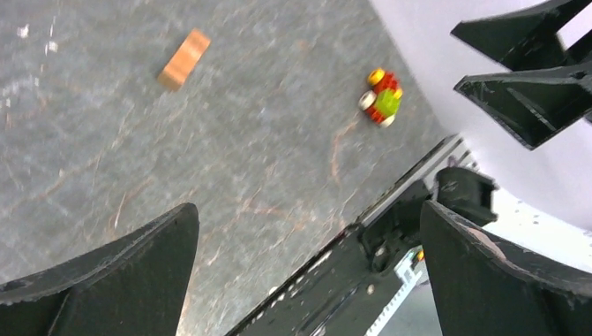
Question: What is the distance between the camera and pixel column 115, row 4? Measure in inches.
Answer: 16.9in

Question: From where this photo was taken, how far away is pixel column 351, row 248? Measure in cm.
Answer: 51.7cm

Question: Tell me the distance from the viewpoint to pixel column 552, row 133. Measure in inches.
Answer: 11.1in

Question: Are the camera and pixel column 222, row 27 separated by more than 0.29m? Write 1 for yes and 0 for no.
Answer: 1

